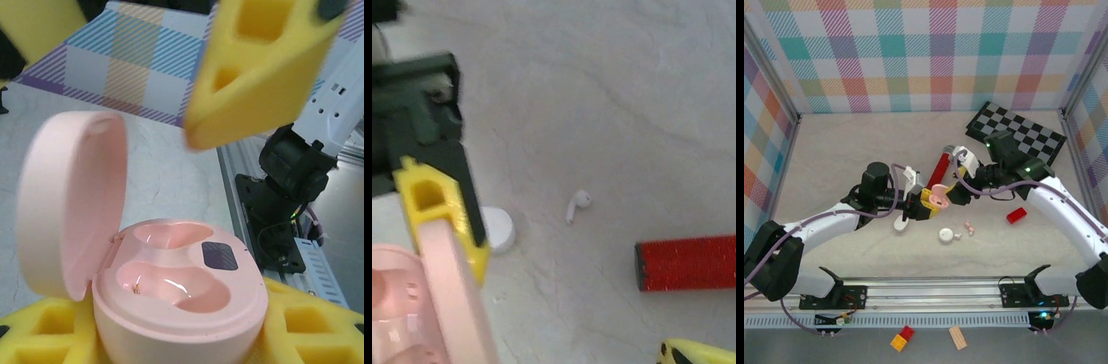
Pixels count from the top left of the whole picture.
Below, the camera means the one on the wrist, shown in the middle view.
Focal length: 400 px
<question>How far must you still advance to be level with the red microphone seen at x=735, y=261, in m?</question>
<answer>About 0.174 m.</answer>
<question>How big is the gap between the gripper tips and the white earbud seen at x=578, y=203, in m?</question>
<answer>About 0.283 m.</answer>
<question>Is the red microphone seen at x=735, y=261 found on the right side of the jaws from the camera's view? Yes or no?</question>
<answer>Yes.</answer>
